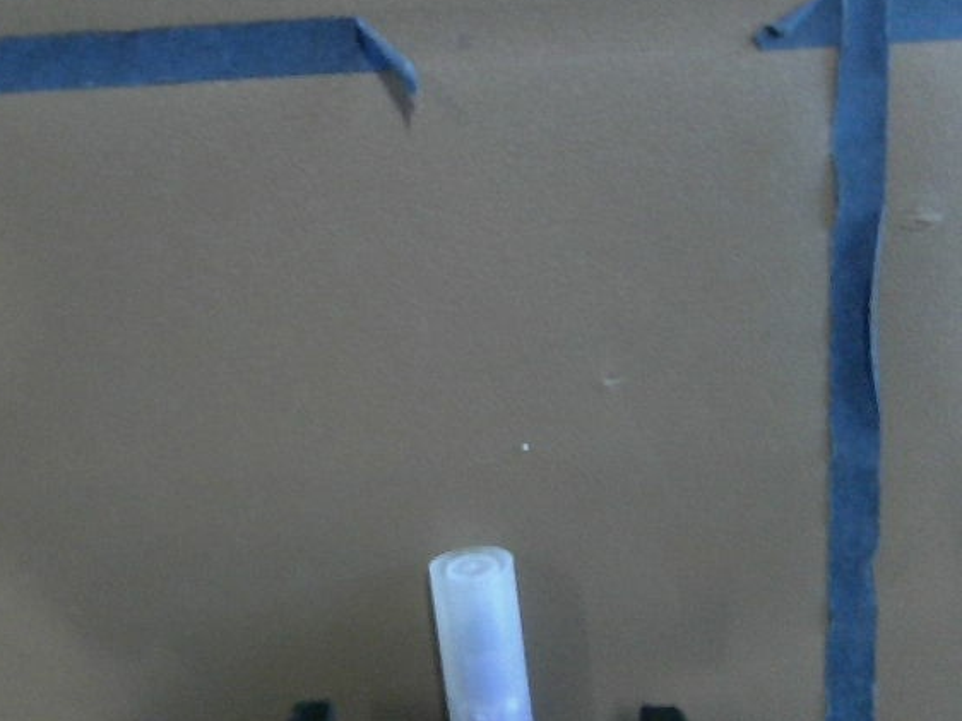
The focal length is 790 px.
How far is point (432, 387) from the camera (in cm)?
15.1
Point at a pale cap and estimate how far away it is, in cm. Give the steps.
Location: (478, 634)
Edges: (437, 645), (522, 635)
Size in the image = sqrt((522 - 437)^2 + (645 - 635)^2) = 86 px
Real size ≈ 1.6 cm
Distance = focal length * real size / size in the image = 790 * 1.6 / 86 = 14.7 cm
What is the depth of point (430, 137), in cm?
14.6
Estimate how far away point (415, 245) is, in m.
0.148
